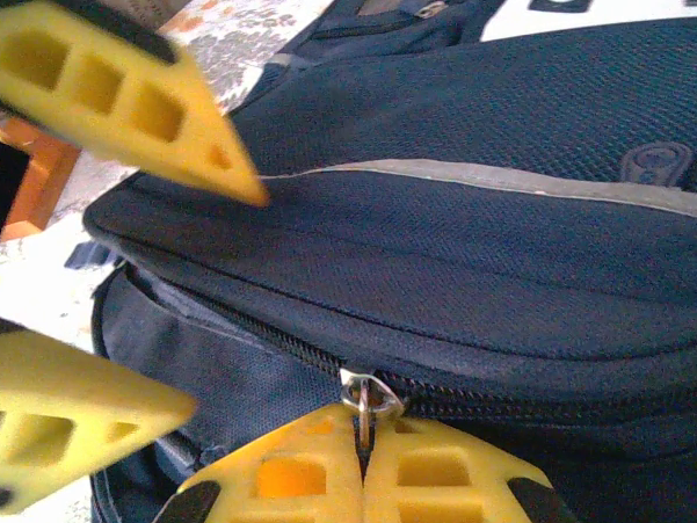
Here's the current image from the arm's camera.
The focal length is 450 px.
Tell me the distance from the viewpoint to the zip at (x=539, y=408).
From the viewpoint of this photo, the zip at (x=539, y=408) is 8.0cm away.
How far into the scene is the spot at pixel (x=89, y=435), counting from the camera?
The camera is separated from the spot at pixel (x=89, y=435) by 9.6cm.
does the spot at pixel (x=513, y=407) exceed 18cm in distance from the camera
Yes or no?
no
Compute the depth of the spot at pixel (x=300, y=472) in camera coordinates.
The camera sees the spot at pixel (x=300, y=472) at a depth of 7.2cm.
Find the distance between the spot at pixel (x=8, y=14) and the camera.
From where the picture was taken, the spot at pixel (x=8, y=14) is about 8.5cm away.
